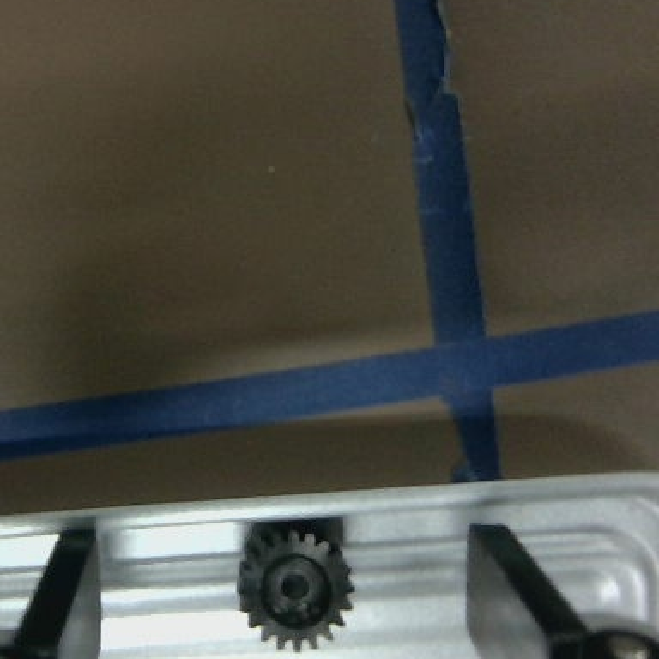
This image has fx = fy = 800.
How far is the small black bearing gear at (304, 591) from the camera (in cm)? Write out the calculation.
Real size: about 2.1 cm
Endpoints: (239, 580), (349, 600)
Size in the image = sqrt((349 - 239)^2 + (600 - 580)^2) = 112 px
Depth = focal length * real size / size in the image = 800 * 2.1 / 112 = 15.0 cm
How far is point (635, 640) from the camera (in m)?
0.11
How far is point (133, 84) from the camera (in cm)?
15.3
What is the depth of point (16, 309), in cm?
15.7
